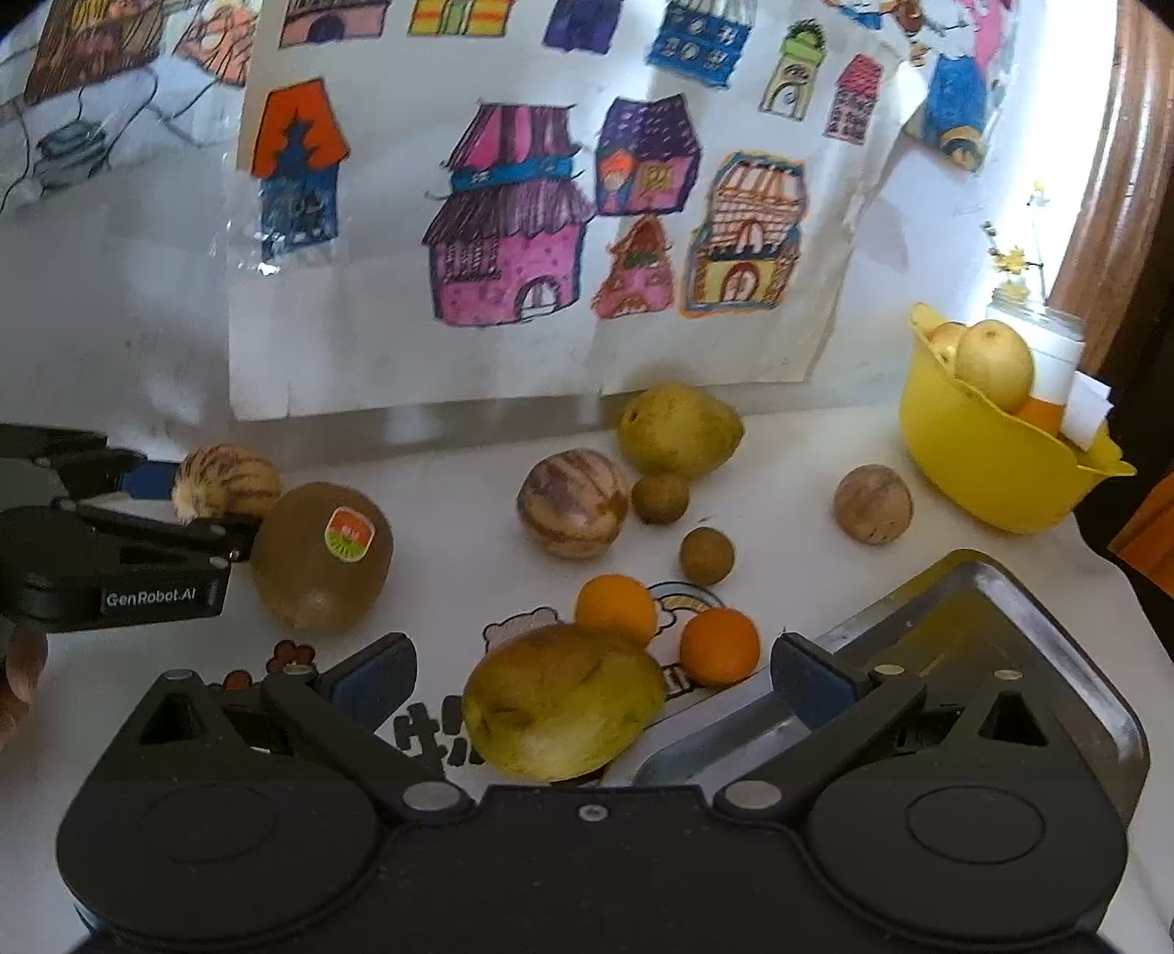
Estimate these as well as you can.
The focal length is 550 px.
Between the tan round fruit at pixel <572, 498> and the yellow bowl at pixel <1021, 478>, which is further from where the shot was taken?
Answer: The yellow bowl
From the yellow bowl at pixel <1021, 478>, how far is the metal tray at pixel <963, 621>? Roughly is fine. Spell it out.
Answer: Eleven centimetres
Estimate the camera's range to the small striped melon at pixel <221, 478>. Roughly is fine. Spell it out.
Answer: Nineteen centimetres
Depth to the metal tray at pixel <963, 621>, please. Roughly is fine. Spell it out.
Answer: Twenty-six centimetres
Would a 3 centimetres slot accommodate the tan round fruit at pixel <572, 498> widthwise? True or false?
Answer: False
